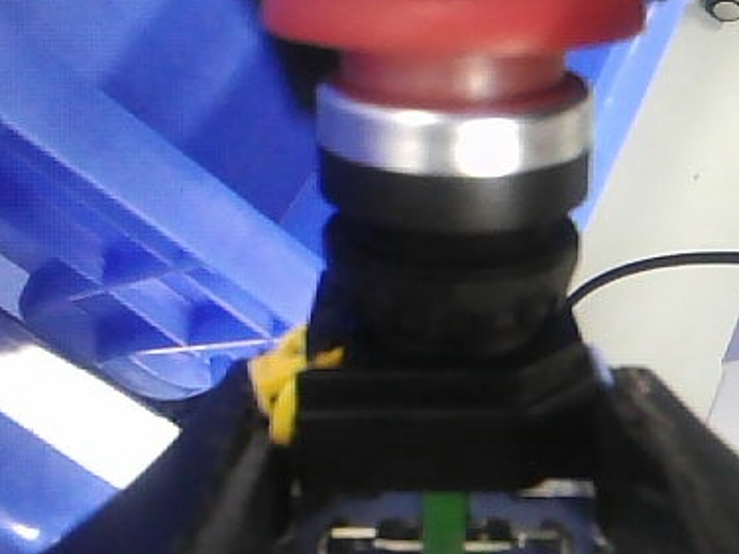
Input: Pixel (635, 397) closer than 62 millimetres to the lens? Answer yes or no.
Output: no
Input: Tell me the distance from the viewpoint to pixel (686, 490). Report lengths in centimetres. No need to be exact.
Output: Depth: 9 centimetres.
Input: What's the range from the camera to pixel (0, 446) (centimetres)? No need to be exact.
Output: Close to 16 centimetres.
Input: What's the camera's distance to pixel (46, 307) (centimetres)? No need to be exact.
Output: Maybe 30 centimetres.
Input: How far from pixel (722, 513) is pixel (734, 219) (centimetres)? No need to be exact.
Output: approx 163 centimetres
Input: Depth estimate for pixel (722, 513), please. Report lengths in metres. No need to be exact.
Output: Estimated at 0.08 metres.
